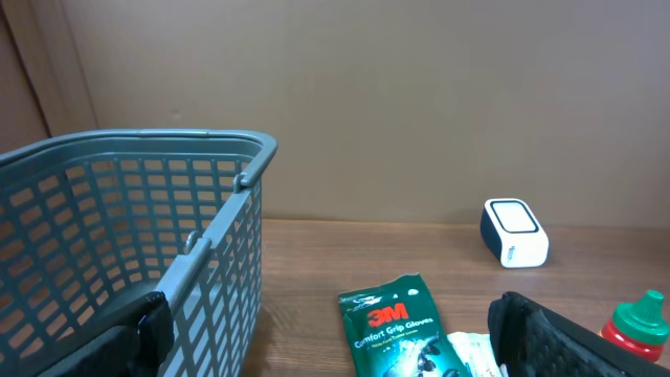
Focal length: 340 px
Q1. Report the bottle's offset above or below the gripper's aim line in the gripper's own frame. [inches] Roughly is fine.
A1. down: 7 inches

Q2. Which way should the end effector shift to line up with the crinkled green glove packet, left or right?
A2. right

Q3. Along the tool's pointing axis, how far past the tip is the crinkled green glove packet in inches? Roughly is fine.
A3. 9 inches

